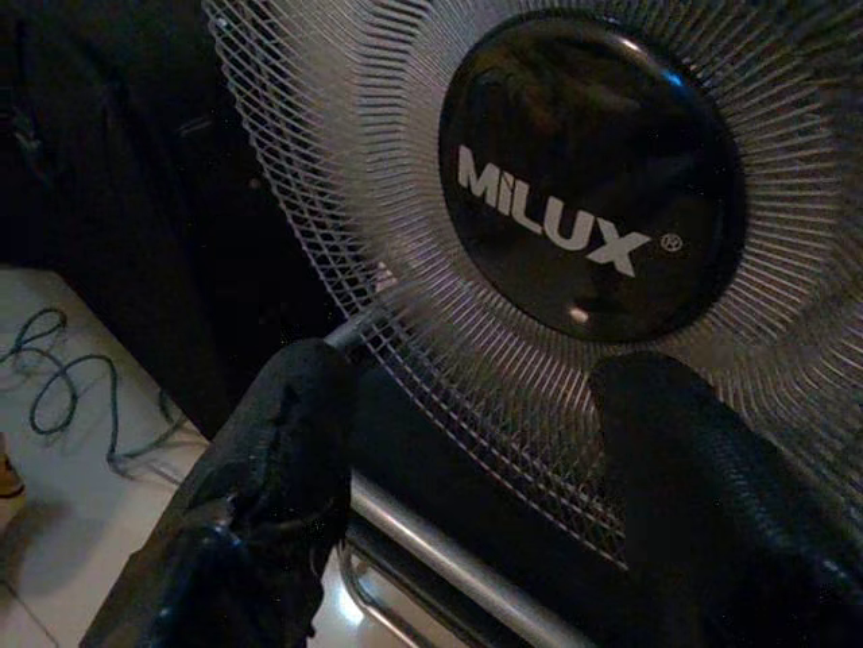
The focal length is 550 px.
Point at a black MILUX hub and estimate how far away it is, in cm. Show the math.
Pixel: (593, 174)
Endpoints: (451, 83), (727, 283)
Size in pixels = √((727 − 451)² + (283 − 83)²) = 341 px
True size ≈ 9.1 cm
Depth = focal length × true size ÷ size in pixels = 550 × 9.1 ÷ 341 = 14.7 cm
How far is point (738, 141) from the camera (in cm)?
11.8
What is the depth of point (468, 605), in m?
0.350
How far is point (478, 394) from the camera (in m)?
0.296
